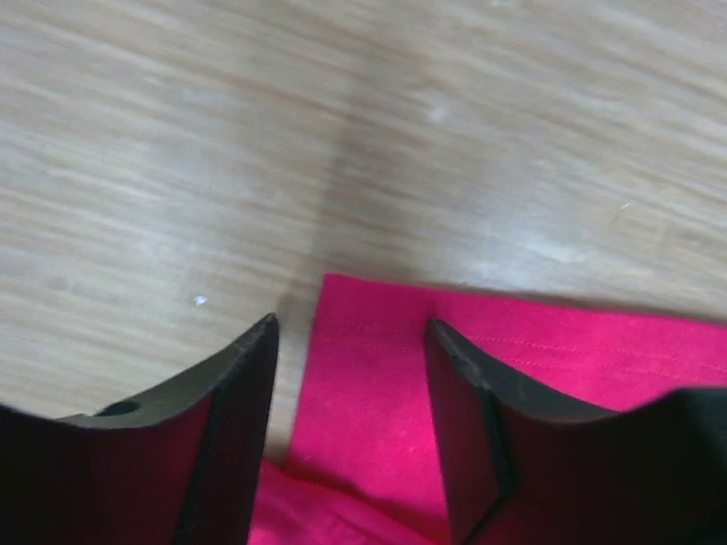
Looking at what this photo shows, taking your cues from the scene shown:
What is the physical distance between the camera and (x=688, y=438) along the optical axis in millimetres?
38

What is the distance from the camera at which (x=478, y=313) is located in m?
0.152

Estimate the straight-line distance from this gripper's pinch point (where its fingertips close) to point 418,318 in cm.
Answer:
2.2

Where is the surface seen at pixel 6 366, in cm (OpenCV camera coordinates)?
(-12.7, 3.2, 15.6)

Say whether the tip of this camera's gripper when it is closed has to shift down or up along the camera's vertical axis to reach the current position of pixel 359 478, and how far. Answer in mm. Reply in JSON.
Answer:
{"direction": "down", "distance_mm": 61}

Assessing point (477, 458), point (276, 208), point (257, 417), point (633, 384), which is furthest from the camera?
point (633, 384)

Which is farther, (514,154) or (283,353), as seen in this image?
(283,353)

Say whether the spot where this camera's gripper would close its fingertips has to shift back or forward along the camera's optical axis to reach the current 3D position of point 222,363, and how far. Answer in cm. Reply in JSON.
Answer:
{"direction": "back", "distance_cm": 4.7}

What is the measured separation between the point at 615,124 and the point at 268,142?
0.104 m

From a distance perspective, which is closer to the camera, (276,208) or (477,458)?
(477,458)

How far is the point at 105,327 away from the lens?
152 mm

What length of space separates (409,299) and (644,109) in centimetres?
9.2

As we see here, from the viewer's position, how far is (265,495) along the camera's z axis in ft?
0.536

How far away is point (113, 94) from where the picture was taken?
128 millimetres

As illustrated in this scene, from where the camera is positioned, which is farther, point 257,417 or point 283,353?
point 283,353

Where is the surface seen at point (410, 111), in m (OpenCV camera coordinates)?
(0.014, -0.048, 0.131)

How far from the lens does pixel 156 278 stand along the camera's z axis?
146mm

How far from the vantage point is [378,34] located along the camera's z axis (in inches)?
4.90

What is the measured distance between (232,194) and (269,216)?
0.013 metres

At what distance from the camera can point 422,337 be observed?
6.12 inches

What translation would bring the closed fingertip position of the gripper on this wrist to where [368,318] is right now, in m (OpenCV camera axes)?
(0.005, -0.003, 0.003)

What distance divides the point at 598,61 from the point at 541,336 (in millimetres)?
88

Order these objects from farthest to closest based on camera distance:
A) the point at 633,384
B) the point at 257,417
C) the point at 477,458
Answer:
1. the point at 633,384
2. the point at 257,417
3. the point at 477,458

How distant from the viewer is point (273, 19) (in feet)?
0.403

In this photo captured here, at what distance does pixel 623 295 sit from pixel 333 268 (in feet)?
0.325

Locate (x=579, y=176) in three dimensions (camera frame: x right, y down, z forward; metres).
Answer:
(0.067, -0.031, 0.138)

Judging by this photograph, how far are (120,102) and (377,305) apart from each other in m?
0.100
